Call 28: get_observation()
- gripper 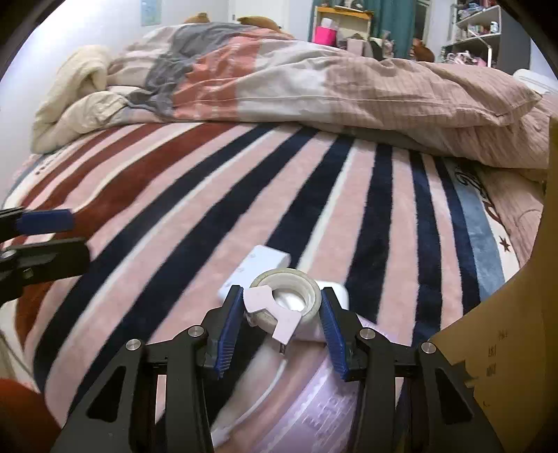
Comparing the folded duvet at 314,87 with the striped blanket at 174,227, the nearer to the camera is the striped blanket.
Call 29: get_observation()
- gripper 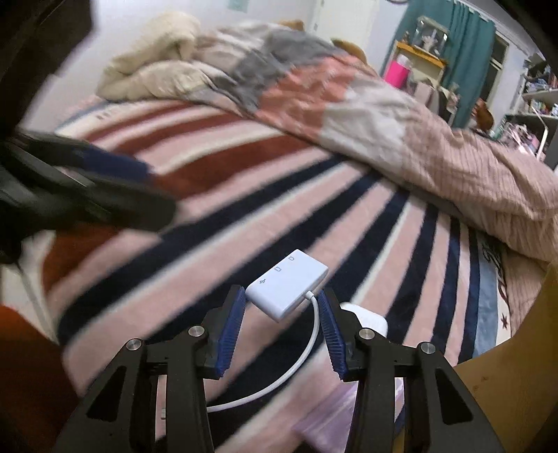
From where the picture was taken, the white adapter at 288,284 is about 12 cm away.
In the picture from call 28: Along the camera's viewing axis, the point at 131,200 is 20 cm out.
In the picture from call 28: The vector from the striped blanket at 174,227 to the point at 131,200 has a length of 8 cm.
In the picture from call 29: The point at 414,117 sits 31 cm from the camera.
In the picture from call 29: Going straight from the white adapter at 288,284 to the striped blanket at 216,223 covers 13 cm.
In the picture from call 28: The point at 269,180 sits 23 cm from the camera.
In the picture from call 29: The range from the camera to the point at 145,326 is 13 cm.
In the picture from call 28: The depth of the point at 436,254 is 18 cm.
